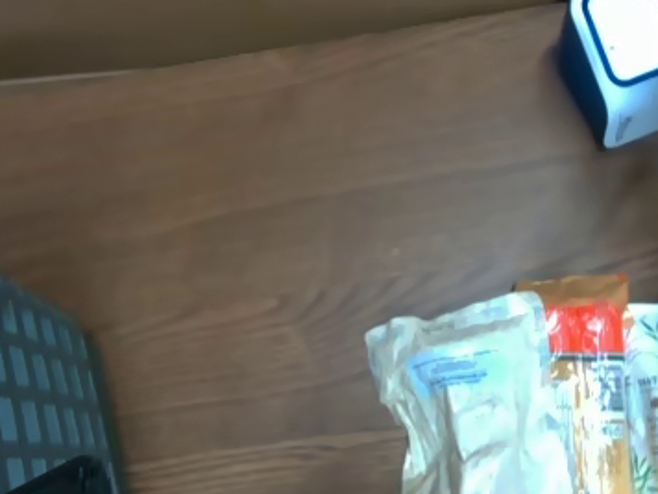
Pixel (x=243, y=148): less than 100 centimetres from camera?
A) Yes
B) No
A)
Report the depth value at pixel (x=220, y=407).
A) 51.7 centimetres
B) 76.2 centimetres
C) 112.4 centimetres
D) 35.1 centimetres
A)
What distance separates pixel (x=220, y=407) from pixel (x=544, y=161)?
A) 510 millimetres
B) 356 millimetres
B)
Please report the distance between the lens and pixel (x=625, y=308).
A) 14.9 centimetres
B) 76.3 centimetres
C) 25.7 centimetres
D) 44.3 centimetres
D)
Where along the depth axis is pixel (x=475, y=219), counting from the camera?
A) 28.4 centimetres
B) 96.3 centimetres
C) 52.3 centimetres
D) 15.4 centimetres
C)
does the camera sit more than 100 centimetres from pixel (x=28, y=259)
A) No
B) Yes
A)
